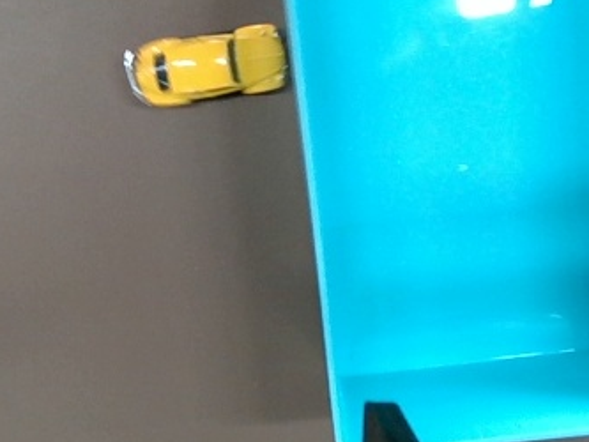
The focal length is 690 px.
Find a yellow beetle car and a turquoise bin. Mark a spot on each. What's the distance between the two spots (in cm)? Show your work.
Yellow beetle car: pixel (170, 71), depth ≈ 48.7 cm
Turquoise bin: pixel (504, 71), depth ≈ 49.8 cm
Difference in the image plane ≈ 24.3 cm
Depth difference = 49.8 - 48.7 = 1.1 cm
Total distance = √(difference in the image plane² + depth difference²) = √(24.3² + 1.1²) = 24.3 cm
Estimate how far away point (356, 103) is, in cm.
50.5
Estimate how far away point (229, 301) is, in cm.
52.5
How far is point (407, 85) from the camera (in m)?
0.502
